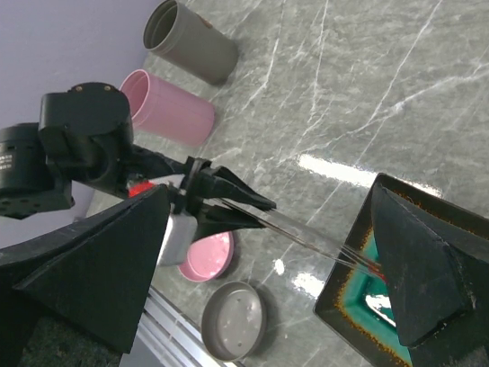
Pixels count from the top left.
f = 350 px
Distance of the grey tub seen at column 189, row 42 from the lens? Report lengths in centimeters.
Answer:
64.4 centimeters
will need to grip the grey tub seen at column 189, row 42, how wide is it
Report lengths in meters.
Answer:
0.100 meters
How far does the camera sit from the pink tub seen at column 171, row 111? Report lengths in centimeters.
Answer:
64.1 centimeters
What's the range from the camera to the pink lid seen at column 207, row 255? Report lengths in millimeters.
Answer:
618 millimeters
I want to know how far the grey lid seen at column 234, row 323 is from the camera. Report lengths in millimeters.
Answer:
547 millimeters
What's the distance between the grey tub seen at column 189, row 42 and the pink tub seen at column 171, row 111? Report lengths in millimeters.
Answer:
129 millimeters
